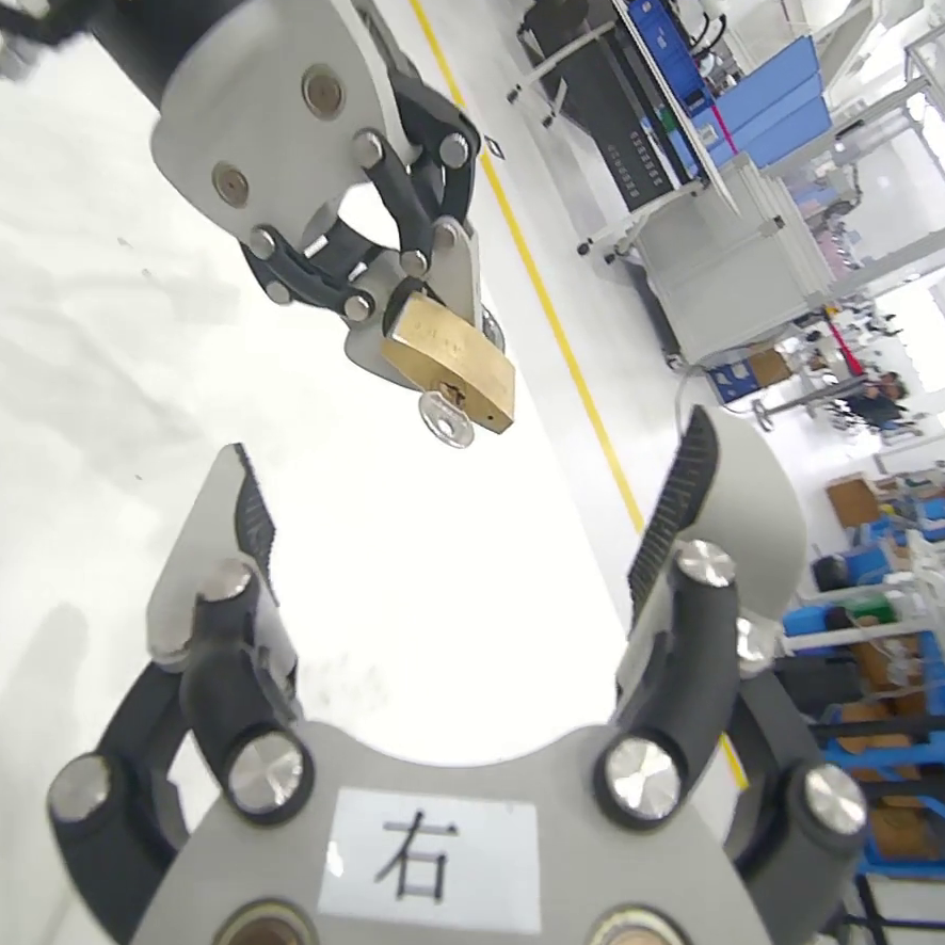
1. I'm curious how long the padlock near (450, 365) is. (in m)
About 0.047 m.
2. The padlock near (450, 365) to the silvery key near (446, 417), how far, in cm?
The distance is about 2.0 cm.
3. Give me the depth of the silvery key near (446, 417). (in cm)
Looks like 17.3 cm.
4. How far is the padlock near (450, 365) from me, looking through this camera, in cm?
Depth: 16.0 cm.
